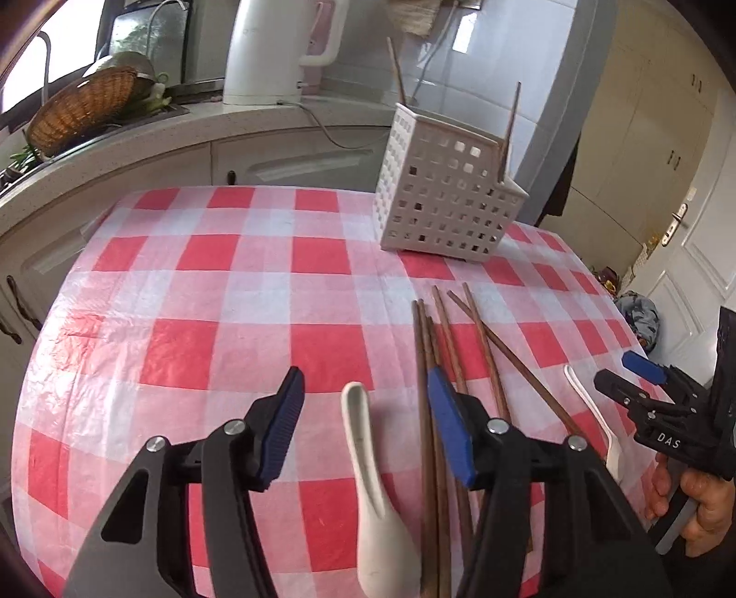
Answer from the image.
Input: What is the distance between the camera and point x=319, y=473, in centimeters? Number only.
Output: 14.1
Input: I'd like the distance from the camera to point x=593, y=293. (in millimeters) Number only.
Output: 377
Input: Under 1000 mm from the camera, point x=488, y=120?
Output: Yep.
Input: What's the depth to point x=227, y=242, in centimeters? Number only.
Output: 25.7
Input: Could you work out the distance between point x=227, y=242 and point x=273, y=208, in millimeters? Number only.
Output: 83
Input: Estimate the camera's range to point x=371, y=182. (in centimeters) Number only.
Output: 68.4
